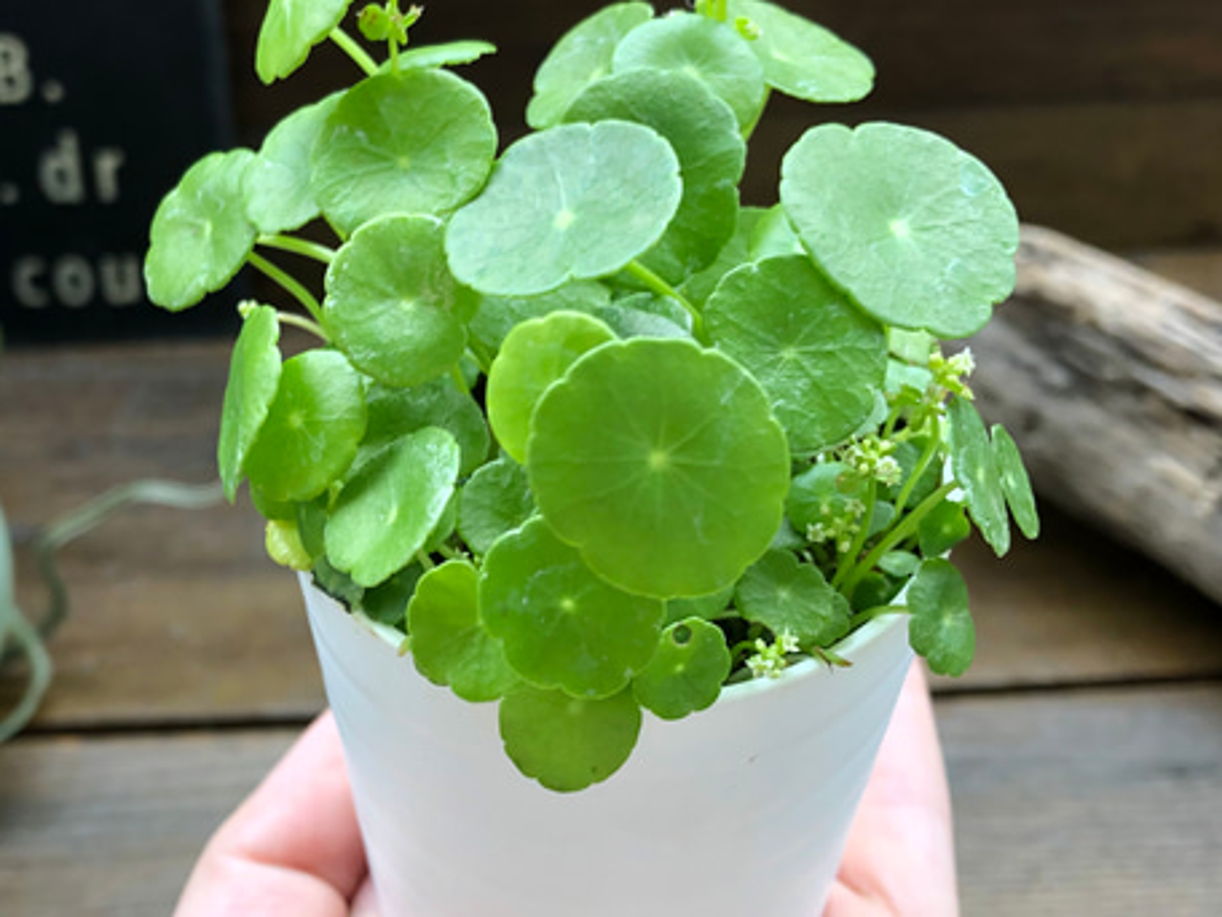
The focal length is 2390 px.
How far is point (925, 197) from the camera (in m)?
0.28
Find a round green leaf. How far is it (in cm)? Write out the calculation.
Position in the image: (660, 465)
Opposite edges: (566, 374), (754, 559)
Size in the image = √((754 - 566)² + (559 - 374)²) = 264 px
Real size ≈ 2.8 cm
Depth = focal length · real size / size in the image = 2390 · 2.8 / 264 = 25.3 cm
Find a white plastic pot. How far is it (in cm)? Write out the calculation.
Position in the image: (606, 856)
Opposite edges: (365, 840), (842, 845)
Size in the image = √((842 - 365)² + (845 - 840)²) = 477 px
Real size ≈ 6.3 cm
Depth = focal length · real size / size in the image = 2390 · 6.3 / 477 = 31.6 cm
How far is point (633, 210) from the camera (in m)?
0.27
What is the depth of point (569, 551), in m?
0.27
